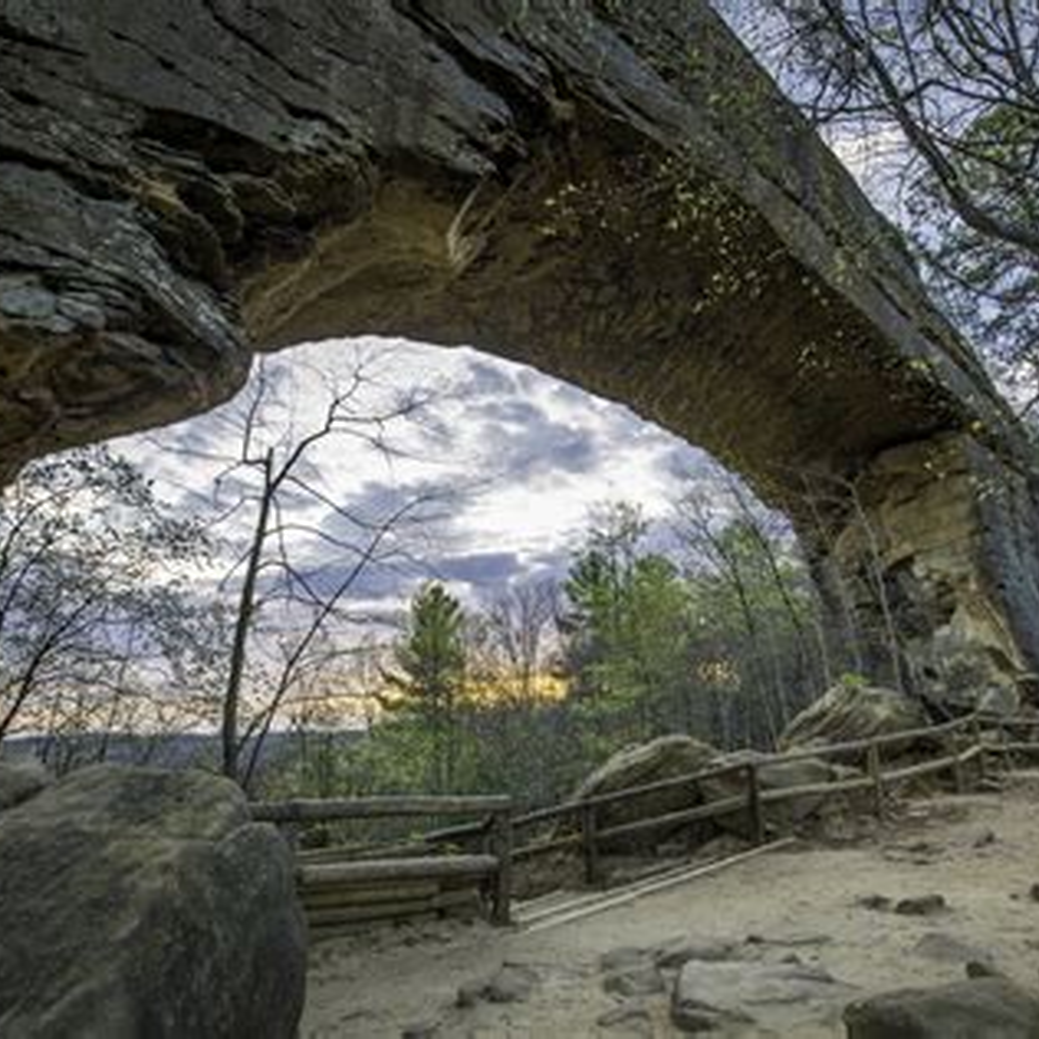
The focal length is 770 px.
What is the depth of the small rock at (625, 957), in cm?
396.9
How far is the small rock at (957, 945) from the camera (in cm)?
365.4
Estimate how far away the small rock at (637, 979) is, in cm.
354.0
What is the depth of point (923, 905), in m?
4.47
